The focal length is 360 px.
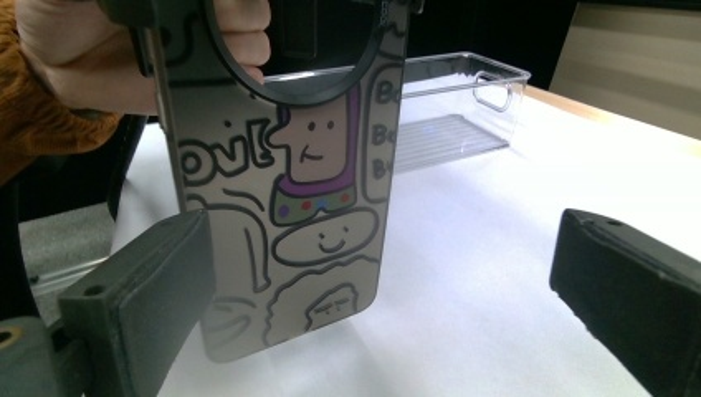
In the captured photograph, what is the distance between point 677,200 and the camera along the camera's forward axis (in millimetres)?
281

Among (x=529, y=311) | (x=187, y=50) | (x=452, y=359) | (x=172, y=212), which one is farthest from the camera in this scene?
(x=172, y=212)

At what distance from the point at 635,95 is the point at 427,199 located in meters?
1.44

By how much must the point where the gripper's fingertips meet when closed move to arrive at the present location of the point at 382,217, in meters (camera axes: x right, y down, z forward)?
(0.005, 0.002, 0.042)

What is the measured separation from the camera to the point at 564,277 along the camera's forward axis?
3.55 inches

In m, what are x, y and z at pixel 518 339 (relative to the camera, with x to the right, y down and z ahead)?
(0.087, 0.073, 0.184)

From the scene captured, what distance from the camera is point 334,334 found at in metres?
0.19

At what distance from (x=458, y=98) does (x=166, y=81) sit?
264 millimetres

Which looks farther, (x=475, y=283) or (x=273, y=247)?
(x=475, y=283)

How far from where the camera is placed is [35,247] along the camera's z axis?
5.111ft

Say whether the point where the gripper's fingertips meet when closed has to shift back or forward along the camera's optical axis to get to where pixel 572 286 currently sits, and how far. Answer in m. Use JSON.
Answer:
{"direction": "back", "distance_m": 0.025}

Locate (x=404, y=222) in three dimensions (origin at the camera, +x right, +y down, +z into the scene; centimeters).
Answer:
(4.0, 1.8, 26.8)

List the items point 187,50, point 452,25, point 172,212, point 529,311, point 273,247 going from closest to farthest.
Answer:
point 187,50, point 273,247, point 529,311, point 172,212, point 452,25

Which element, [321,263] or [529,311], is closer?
[321,263]

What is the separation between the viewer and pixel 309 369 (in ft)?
0.57

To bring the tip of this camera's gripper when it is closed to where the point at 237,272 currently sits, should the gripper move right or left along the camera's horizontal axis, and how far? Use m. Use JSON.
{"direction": "left", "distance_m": 0.051}

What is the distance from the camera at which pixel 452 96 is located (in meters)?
0.31

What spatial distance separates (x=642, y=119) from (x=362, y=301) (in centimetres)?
158.4

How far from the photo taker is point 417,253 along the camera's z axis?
24.0 centimetres

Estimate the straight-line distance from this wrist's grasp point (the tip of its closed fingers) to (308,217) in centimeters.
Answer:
3.6

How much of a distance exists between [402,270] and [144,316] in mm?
181

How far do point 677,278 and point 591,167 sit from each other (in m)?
0.32

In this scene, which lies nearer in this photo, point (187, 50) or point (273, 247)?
point (187, 50)

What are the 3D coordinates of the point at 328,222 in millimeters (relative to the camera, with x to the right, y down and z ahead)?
(-9, 10, 143)

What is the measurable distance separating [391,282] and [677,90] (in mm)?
1498

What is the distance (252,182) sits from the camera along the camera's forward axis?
122 millimetres

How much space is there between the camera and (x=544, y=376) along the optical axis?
0.551 feet
